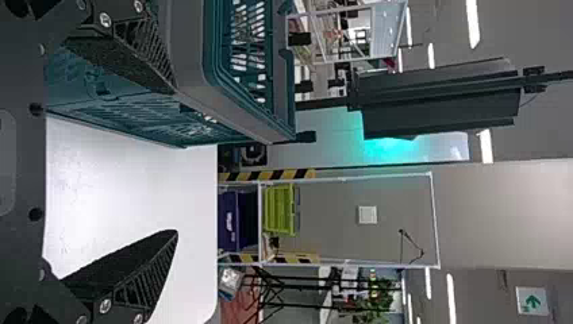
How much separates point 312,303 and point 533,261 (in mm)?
1969

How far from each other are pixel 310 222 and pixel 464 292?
227.9 centimetres

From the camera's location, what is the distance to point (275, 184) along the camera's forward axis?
2.068 m

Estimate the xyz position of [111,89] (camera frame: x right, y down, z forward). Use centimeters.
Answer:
(-18.3, -7.2, 29.7)

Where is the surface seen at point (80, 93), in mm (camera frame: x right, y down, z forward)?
(-224, -71, 310)

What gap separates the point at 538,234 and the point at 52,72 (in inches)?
96.27

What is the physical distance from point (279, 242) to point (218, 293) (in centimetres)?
60.1

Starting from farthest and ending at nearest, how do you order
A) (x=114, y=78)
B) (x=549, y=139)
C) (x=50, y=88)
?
(x=549, y=139) > (x=50, y=88) > (x=114, y=78)

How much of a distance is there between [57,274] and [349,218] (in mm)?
1965

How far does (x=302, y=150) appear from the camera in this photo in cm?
234.4

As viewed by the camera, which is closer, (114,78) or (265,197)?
(114,78)

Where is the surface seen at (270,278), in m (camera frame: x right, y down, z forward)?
(-0.182, 1.081, 2.678)

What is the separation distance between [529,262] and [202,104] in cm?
231.8

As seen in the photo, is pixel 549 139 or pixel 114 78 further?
pixel 549 139

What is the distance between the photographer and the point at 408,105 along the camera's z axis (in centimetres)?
144.7

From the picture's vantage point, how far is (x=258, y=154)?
2.448 meters

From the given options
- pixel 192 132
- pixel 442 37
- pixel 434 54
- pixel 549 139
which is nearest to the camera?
pixel 192 132

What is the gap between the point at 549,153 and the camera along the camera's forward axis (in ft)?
8.013

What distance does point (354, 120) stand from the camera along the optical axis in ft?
7.403

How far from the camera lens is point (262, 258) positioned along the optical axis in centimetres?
196.0

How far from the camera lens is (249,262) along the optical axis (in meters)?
2.123

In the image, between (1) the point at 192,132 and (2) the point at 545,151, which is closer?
(1) the point at 192,132

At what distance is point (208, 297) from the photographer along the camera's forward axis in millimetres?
679
